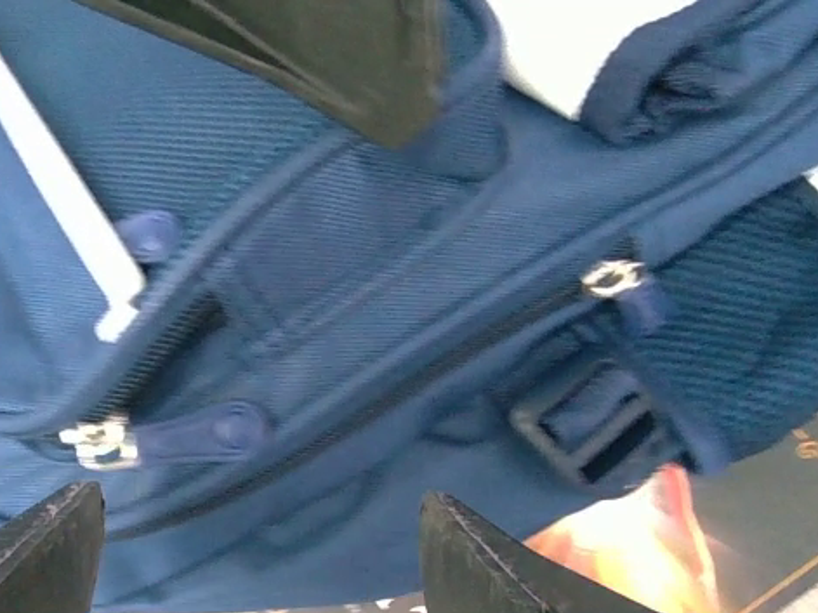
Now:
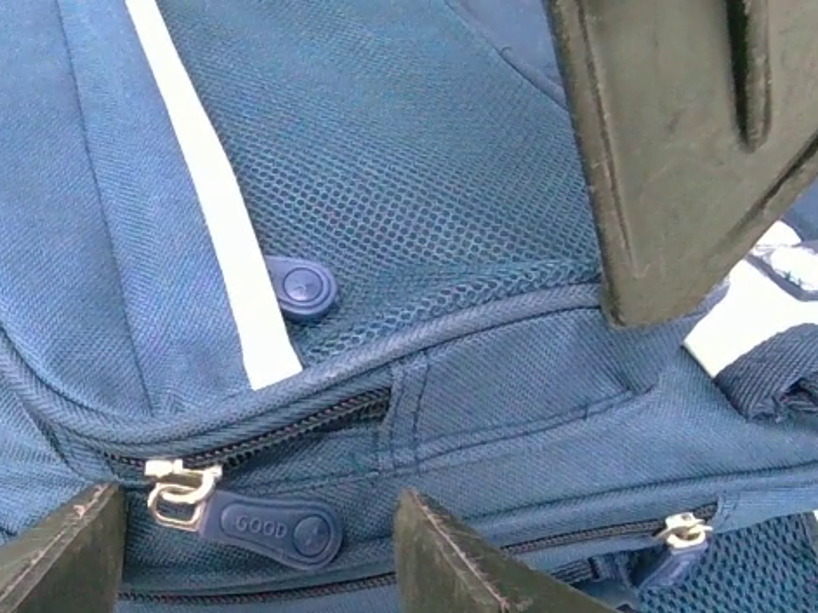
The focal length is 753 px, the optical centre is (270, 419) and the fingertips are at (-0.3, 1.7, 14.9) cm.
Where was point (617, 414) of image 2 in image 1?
[469, 208]
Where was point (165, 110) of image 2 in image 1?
[8, 138]
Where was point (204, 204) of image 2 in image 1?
[54, 208]
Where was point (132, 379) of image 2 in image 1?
[41, 374]
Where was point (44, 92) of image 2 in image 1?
out of view
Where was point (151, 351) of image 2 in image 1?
[54, 345]
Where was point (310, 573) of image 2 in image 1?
[254, 451]
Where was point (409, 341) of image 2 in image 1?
[205, 247]
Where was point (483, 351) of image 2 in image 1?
[284, 221]
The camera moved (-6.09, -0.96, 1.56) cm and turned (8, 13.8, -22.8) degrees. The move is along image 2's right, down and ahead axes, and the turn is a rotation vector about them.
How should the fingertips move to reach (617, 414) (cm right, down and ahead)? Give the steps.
In image 1: (469, 208)
Lens distortion: small
Without the rotation = (469, 208) rotated by (-8, -13.8, 22.8) degrees = (327, 374)
Shift in x = 327 - 617 = -290 px
Pixels from centre = 327 - 270 = 57 px
Depth = (focal length × move right - pixels from centre × move ahead) / shift = (753 × (-6.09) - 57 × 1.56) / (-290) = (-4585.77 - 88.92) / (-290) = -4674.69 / (-290) = 16.1 cm
Right of the camera = (x - centre x) × depth / focal length = (617 - 270) × 16.1 / 753 = 7.4 cm
Down from the camera = (y - centre y) × depth / focal length = (414 - 419) × 16.1 / 753 = -0.1 cm
From the fingertips = (right, down, depth) - fingertips = (7.4, -0.1, 16.1) - (-0.3, 1.7, 14.9) = (7.7, -1.8, 1.2) cm
If I closed now, would that point be between the fingertips? no
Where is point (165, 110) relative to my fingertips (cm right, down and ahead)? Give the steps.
In image 1: (8, 138)
Lens distortion: small
Without the rotation = (8, 138) rotated by (-8, -13.8, 22.8) degrees = (-70, 111)
Shift in x = -70 - 165 = -235 px
Pixels from centre = -70 - 270 = -340 px
Depth = (focal length × move right - pixels from centre × move ahead) / shift = (753 × (-6.09) - (-340) × 1.56) / (-235) = (-4585.77 - (-530.4)) / (-235) = -4055.37 / (-235) = 17.3 cm
Right of the camera = (x - centre x) × depth / focal length = (165 - 270) × 17.3 / 753 = -2.4 cm
Down from the camera = (y - centre y) × depth / focal length = (110 - 419) × 17.3 / 753 = -7.1 cm
From the fingertips = (right, down, depth) - fingertips = (-2.4, -7.1, 17.3) - (-0.3, 1.7, 14.9) = (-2.1, -8.8, 2.4) cm
If I closed now, would that point be between the fingertips? no
